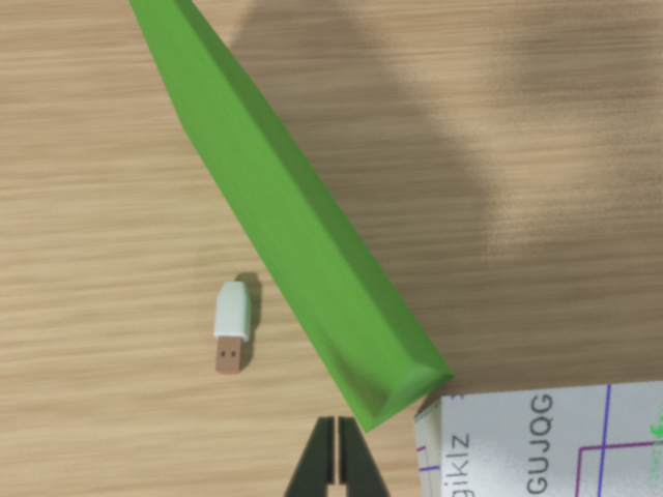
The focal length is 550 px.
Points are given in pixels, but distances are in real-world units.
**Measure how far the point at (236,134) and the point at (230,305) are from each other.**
approximately 4 inches

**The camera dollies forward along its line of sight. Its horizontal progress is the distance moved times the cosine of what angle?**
approximately 67 degrees

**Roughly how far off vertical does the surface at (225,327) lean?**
approximately 88 degrees

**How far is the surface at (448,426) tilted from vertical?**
approximately 51 degrees

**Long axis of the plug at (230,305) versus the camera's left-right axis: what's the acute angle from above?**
approximately 89 degrees

